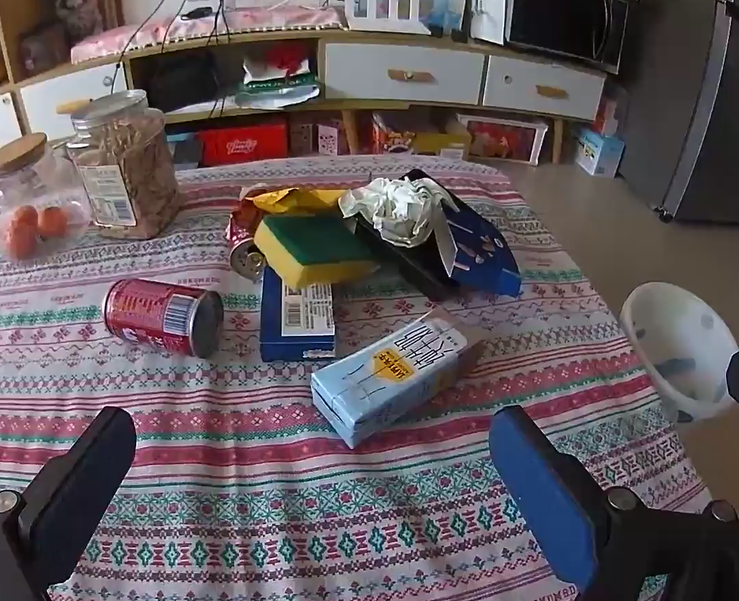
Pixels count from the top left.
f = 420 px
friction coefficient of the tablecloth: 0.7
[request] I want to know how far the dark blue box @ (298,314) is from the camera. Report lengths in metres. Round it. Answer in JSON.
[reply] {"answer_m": 0.34}
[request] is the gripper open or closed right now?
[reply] the gripper is open.
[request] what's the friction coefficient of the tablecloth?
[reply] 0.7
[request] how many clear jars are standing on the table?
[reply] two jars
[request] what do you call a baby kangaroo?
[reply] a joey
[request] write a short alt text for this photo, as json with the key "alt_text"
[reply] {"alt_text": "a robot gripper over a patterned tablecloth cluttered with a carton, cans, a sponge and jars"}
